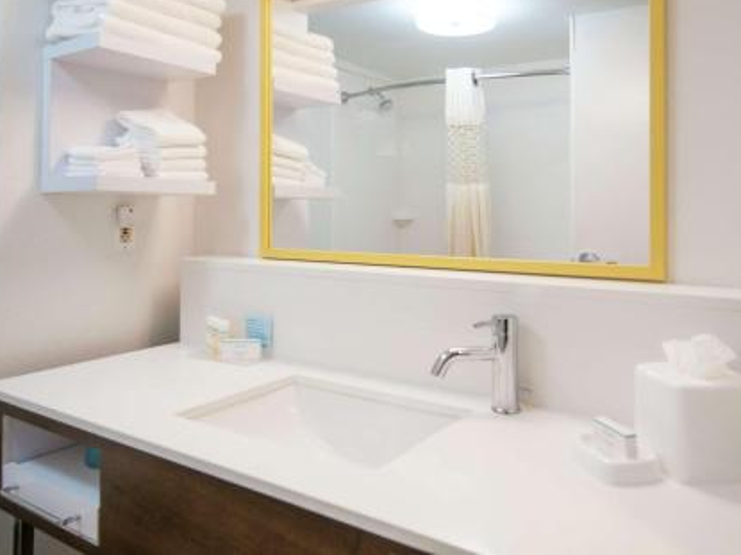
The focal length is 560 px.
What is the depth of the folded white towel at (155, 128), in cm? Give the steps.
Edge pixels: (121, 136), (206, 136)
True size ≈ 22.9 cm
Size in pixels = 206 - 121 = 85 px
Distance = focal length · true size / size in pixels = 560 · 22.9 / 85 = 150.9 cm
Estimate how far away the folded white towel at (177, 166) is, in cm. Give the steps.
Edge pixels: (141, 167), (207, 167)
True size ≈ 17.8 cm
Size in pixels = 207 - 141 = 66 px
Distance = focal length · true size / size in pixels = 560 · 17.8 / 66 = 151.0 cm
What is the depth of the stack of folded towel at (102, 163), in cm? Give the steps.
Edge pixels: (62, 160), (141, 162)
True size ≈ 19.5 cm
Size in pixels = √((141 - 62)² + (162 - 160)²) = 79 px
Distance = focal length · true size / size in pixels = 560 · 19.5 / 79 = 138.2 cm
